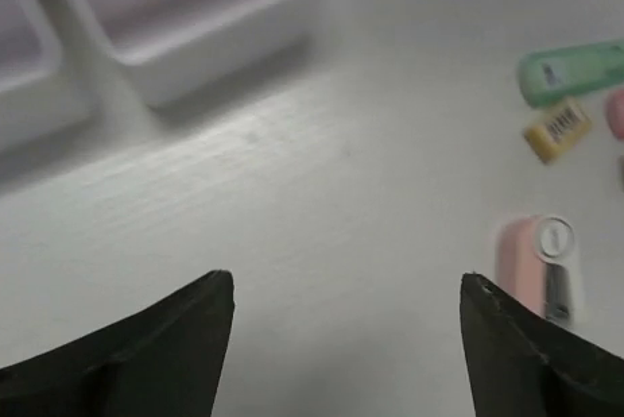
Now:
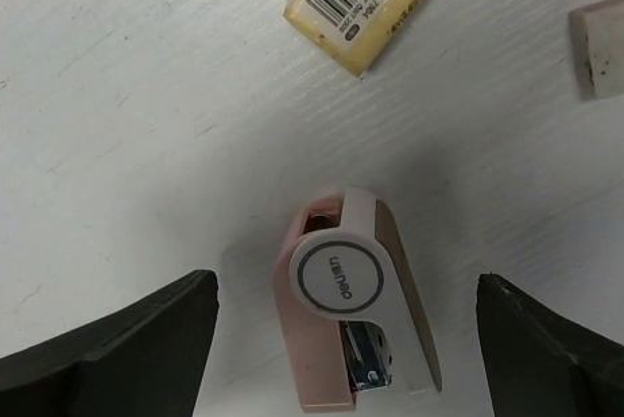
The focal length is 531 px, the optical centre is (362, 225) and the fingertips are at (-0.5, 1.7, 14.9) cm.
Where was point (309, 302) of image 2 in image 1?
[539, 249]
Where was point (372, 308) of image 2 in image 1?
[565, 256]
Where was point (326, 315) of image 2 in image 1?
[544, 258]
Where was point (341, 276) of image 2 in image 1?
[555, 236]
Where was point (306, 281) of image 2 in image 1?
[539, 237]
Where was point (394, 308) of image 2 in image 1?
[574, 257]
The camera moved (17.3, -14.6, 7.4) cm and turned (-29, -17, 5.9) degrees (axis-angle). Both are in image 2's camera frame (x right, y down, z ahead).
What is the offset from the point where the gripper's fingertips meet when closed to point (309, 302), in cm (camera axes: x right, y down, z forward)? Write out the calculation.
Same point in image 1: (539, 249)
Lens distortion: small
Corrected for the turn = (539, 249) rotated by (29, 17, -5.9) degrees = (771, -100)
Shift in x = 771 - 309 = 462 px
Pixels from centre = 771 - 362 = 409 px
Depth = (focal length × move right - pixels from centre × move ahead) / shift = (531 × 17.3 - 409 × 7.4) / 462 = (9186.3 - 3026.6) / 462 = 6159.7 / 462 = 13.3 cm
Right of the camera = (x - centre x) × depth / focal length = (309 - 362) × 13.3 / 531 = -1.3 cm
Down from the camera = (y - centre y) × depth / focal length = (302 - 225) × 13.3 / 531 = 1.9 cm
Offset = (right, down, depth) - fingertips = (-1.3, 1.9, 13.3) - (-0.5, 1.7, 14.9) = (-0.8, 0.2, -1.6) cm
Would closing now pinch that exact spot? maybe
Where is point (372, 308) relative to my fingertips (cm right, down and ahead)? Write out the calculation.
Same point in image 1: (565, 256)
Lens distortion: small
Corrected for the turn = (565, 256) rotated by (29, 17, -5.9) degrees = (811, -96)
Shift in x = 811 - 372 = 439 px
Pixels from centre = 811 - 362 = 449 px
Depth = (focal length × move right - pixels from centre × move ahead) / shift = (531 × 17.3 - 449 × 7.4) / 439 = (9186.3 - 3322.6) / 439 = 5863.7 / 439 = 13.4 cm
Right of the camera = (x - centre x) × depth / focal length = (372 - 362) × 13.4 / 531 = 0.3 cm
Down from the camera = (y - centre y) × depth / focal length = (308 - 225) × 13.4 / 531 = 2.1 cm
Offset = (right, down, depth) - fingertips = (0.3, 2.1, 13.4) - (-0.5, 1.7, 14.9) = (0.8, 0.4, -1.5) cm
Would closing now pinch that exact spot? yes
